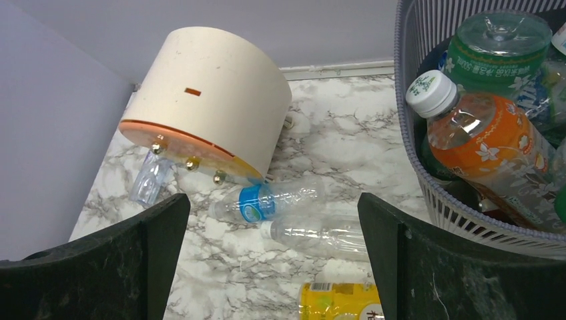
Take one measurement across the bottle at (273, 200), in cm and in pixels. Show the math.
Physical size: about 21.9 cm
Endpoints: (208, 212), (324, 191)
Size in pixels = sqrt((324 - 208)^2 + (212 - 191)^2) = 118 px
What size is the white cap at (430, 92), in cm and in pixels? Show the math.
Physical size: about 3.0 cm
Endpoints: (416, 79), (446, 108)
Size in pixels = sqrt((446 - 416)^2 + (108 - 79)^2) = 42 px
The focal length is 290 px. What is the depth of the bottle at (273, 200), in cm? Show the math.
Depth = focal length * physical size / size in pixels = 290 * 21.9 / 118 = 53.8 cm
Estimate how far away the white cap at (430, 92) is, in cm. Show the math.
Depth = focal length * physical size / size in pixels = 290 * 3.0 / 42 = 20.7 cm
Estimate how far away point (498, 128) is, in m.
0.191
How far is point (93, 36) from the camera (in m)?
0.722
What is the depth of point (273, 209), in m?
0.521
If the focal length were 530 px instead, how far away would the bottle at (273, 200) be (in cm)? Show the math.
Depth = focal length * physical size / size in pixels = 530 * 21.9 / 118 = 98.4 cm
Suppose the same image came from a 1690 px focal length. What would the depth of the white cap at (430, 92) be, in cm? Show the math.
Depth = focal length * physical size / size in pixels = 1690 * 3.0 / 42 = 120.7 cm
